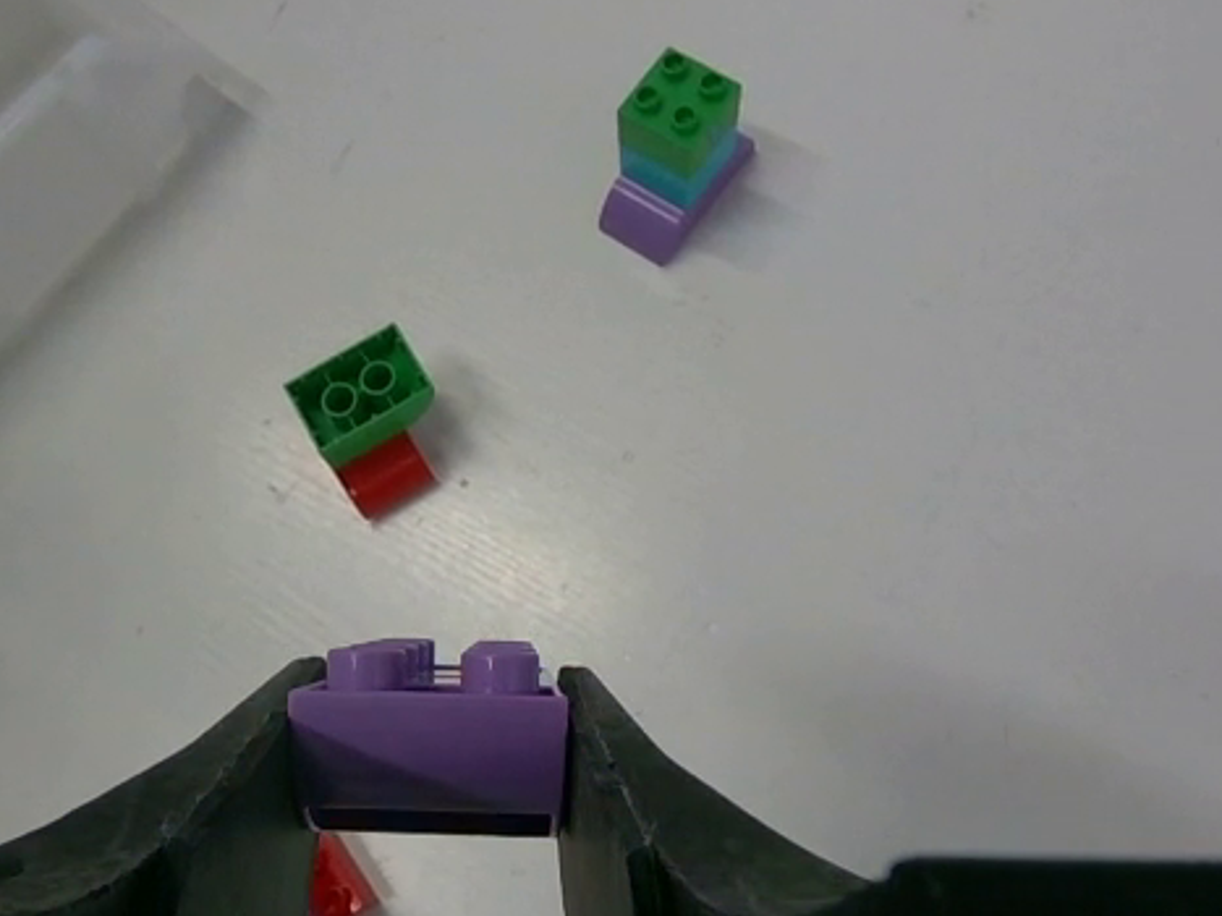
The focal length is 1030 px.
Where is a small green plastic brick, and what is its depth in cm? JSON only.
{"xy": [359, 396], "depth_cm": 37.1}
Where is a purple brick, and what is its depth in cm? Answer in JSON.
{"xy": [399, 749], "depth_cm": 11.8}
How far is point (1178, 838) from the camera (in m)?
0.327
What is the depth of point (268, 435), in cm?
41.8
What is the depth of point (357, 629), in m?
0.393
